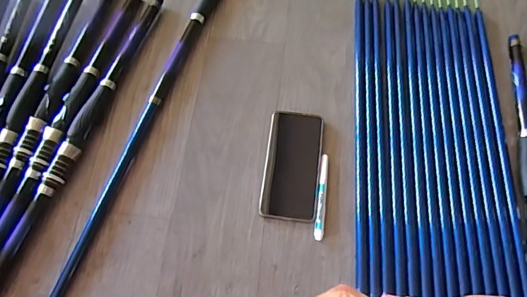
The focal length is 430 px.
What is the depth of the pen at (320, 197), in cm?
58.5
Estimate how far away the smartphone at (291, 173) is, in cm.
60.3
